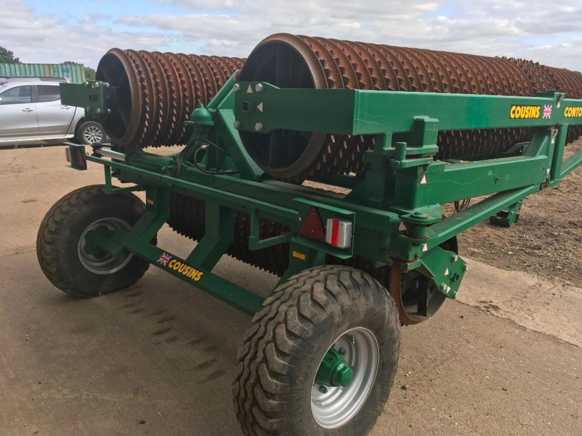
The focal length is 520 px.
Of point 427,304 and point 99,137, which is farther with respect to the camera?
point 99,137

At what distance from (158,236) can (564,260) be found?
4.22 meters

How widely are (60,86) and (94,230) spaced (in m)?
1.16

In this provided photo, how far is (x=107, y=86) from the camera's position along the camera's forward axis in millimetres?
3709

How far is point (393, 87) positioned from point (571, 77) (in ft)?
8.95

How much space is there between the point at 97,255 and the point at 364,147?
2339 millimetres

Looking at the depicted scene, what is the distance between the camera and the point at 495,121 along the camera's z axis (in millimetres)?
2846

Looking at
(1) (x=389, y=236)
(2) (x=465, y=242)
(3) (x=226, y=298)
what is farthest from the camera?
(2) (x=465, y=242)

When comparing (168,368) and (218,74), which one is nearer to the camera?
(168,368)

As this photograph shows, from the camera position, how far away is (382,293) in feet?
7.86

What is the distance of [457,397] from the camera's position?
115 inches

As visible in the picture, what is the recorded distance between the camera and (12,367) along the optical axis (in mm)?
3080

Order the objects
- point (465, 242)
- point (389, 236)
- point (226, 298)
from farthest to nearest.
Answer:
point (465, 242) → point (226, 298) → point (389, 236)

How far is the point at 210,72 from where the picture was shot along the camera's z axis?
13.2 feet

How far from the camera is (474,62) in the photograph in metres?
3.66

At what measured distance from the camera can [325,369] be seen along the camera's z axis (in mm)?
2330

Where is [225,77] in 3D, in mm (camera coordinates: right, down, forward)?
(-517, -1115, 4082)

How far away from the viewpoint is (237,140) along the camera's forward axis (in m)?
3.17

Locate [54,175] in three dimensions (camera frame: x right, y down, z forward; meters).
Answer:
(-4.05, -0.72, 8.80)

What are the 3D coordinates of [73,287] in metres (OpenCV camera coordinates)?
(-1.64, 0.53, 3.89)

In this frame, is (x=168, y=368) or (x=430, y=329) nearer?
(x=168, y=368)

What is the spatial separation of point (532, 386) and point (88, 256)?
10.5 feet

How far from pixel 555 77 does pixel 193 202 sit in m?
3.15
